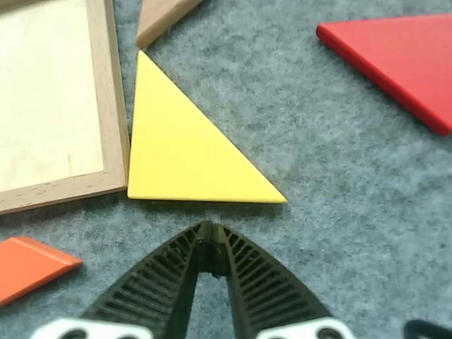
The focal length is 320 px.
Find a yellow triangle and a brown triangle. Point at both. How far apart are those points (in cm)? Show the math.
Yellow triangle: at (182, 159), depth: about 13.4 cm
Brown triangle: at (159, 14), depth: about 14.6 cm
Gap in the image plane: about 6.7 cm
Depth gap = 14.6 - 13.4 = 1.2 cm
Total distance = sqrt(gap in the image plane^2 + depth gap^2) = sqrt(6.7^2 + 1.2^2) = 6.8 cm
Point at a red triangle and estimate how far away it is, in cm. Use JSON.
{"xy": [404, 53], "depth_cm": 12.5}
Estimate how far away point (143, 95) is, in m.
0.142
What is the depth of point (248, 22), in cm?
14.8
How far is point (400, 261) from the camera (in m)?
0.124
